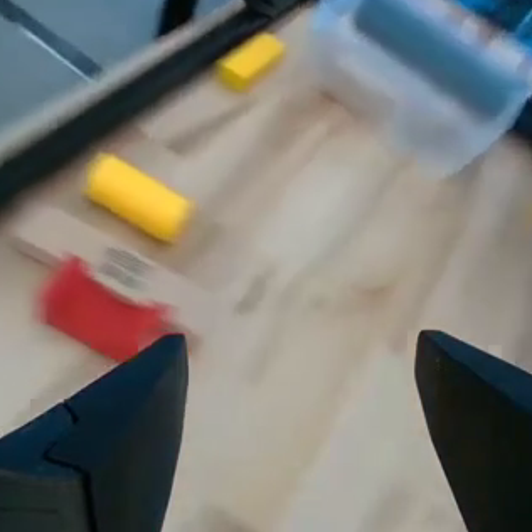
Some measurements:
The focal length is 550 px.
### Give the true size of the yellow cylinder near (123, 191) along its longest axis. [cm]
6.6cm

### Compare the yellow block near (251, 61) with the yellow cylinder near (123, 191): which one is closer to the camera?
The yellow cylinder

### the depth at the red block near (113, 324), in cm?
29.0cm

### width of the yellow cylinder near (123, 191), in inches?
1.1in

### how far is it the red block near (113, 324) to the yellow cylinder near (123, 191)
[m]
0.084m

